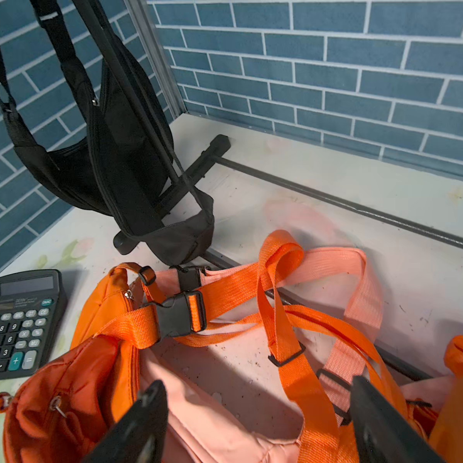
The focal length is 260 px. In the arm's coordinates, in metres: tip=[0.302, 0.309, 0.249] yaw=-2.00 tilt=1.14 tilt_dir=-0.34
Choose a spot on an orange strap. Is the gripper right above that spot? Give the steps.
Orange strap: pixel (281, 320)
Going straight down, the gripper lands at: (290, 437)
Gap right in the image: about 0.002 m
Gap up in the image: about 0.097 m
Image right, in the arm's axes = (cos(yaw), sin(yaw)) = (cos(-2.00), sin(-2.00)) = (-0.416, -0.909)
Image up, in the arm's axes = (-sin(yaw), cos(yaw)) = (0.909, -0.416)
Move = gap right * image right + gap up * image up = 0.002 * (-0.416, -0.909) + 0.097 * (0.909, -0.416) = (0.087, -0.042) m
Target = tip + move = (0.302, 0.309) + (0.087, -0.042) = (0.389, 0.267) m
Distance to move = sqrt(0.087^2 + (-0.042)^2) = 0.097 m
Lined up (within 0.02 m)? 0.097 >= 0.02, so no
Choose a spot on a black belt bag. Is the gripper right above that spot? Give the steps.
Black belt bag: pixel (185, 240)
Going straight down, the gripper lands at: (290, 437)
Gap right in the image: about -0.099 m
Gap up in the image: about 0.165 m
Image right, in the arm's axes = (cos(yaw), sin(yaw)) = (cos(-2.00), sin(-2.00)) = (-0.416, -0.909)
Image up, in the arm's axes = (-sin(yaw), cos(yaw)) = (0.909, -0.416)
Move = gap right * image right + gap up * image up = -0.099 * (-0.416, -0.909) + 0.165 * (0.909, -0.416) = (0.191, 0.021) m
Target = tip + move = (0.302, 0.309) + (0.191, 0.021) = (0.493, 0.330) m
Distance to move = sqrt(0.191^2 + 0.021^2) = 0.192 m
Lined up (within 0.02 m)? 0.192 >= 0.02, so no
